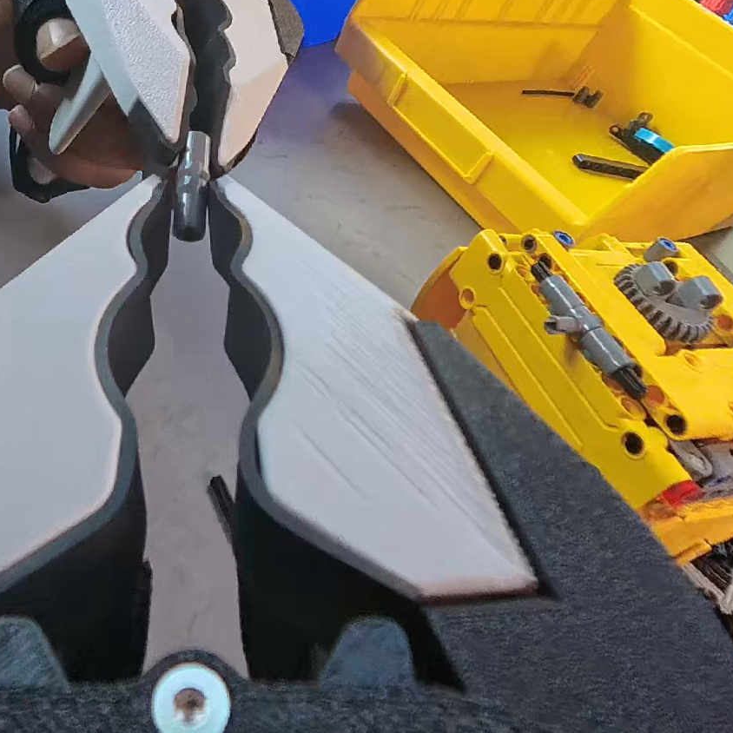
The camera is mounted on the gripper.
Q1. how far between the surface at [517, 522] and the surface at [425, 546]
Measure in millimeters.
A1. Approximately 10 mm

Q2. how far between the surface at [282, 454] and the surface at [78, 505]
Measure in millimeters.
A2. Approximately 22 mm

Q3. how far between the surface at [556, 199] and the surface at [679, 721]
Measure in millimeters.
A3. Approximately 343 mm

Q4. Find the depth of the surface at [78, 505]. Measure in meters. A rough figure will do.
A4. Approximately 0.07 m

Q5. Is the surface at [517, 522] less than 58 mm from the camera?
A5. No

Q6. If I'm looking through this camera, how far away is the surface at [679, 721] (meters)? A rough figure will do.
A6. Approximately 0.07 m

